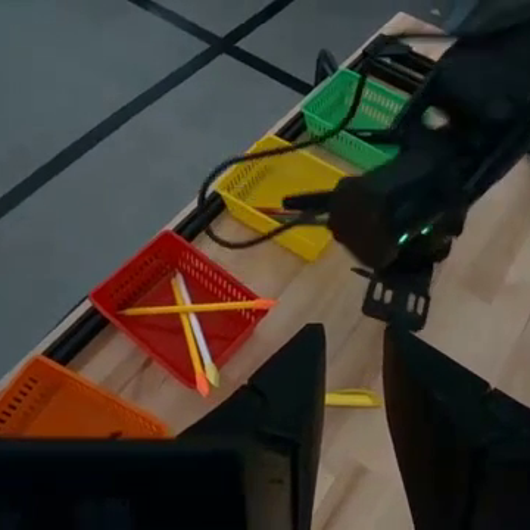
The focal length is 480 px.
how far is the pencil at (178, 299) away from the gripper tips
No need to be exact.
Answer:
about 44 centimeters
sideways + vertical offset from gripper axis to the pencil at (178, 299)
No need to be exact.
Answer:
left: 16 centimeters, down: 15 centimeters
